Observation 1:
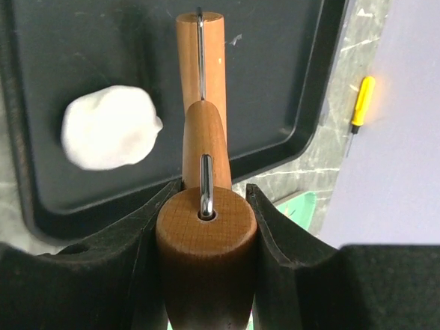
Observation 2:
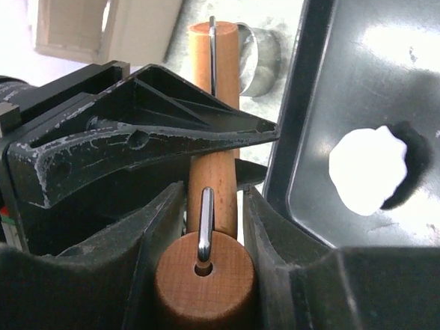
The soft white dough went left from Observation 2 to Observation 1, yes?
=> yes
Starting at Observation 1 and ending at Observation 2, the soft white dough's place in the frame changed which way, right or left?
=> right
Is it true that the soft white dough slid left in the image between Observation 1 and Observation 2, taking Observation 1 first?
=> no
